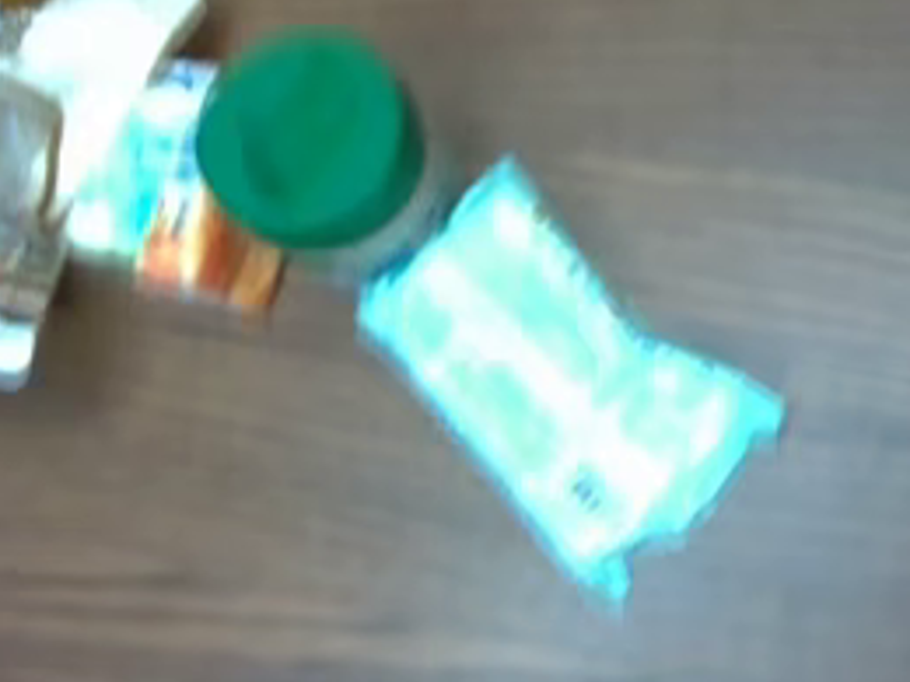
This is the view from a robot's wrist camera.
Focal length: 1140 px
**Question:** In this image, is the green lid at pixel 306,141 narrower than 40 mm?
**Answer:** No.

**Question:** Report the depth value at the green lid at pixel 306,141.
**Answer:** Around 332 mm.

